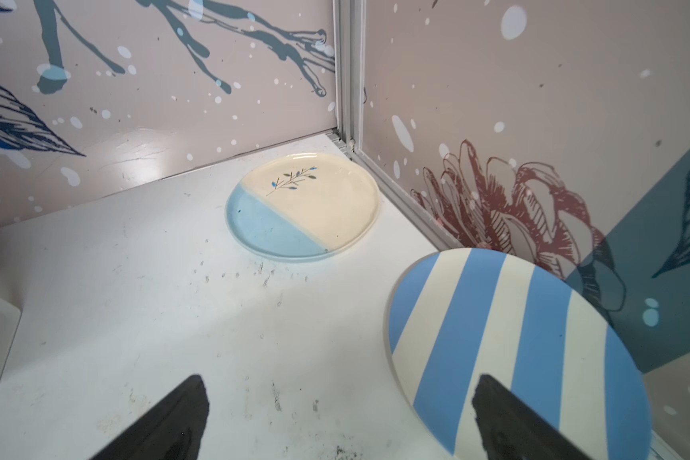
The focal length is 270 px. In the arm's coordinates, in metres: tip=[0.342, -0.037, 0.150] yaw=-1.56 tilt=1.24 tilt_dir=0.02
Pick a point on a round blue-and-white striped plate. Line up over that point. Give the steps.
Round blue-and-white striped plate: pixel (505, 343)
Spot straight below the gripper: (340, 459)
Error right in the image ≈ 0.154 m
Error up in the image ≈ 0.081 m
Image right, in the arm's axes = (cos(yaw), sin(yaw)) = (cos(-1.56), sin(-1.56)) = (0.011, -1.000)
Image up, in the arm's axes = (-sin(yaw), cos(yaw)) = (1.000, 0.011)
Move = error right * image right + error up * image up = 0.154 * (0.011, -1.000) + 0.081 * (1.000, 0.011) = (0.083, -0.153) m
Goal = tip + move = (0.342, -0.037) + (0.083, -0.153) = (0.425, -0.190) m
Length of the move = sqrt(0.083^2 + (-0.153)^2) = 0.174 m
Already lined up (within 0.02 m)? 0.174 >= 0.02, so no
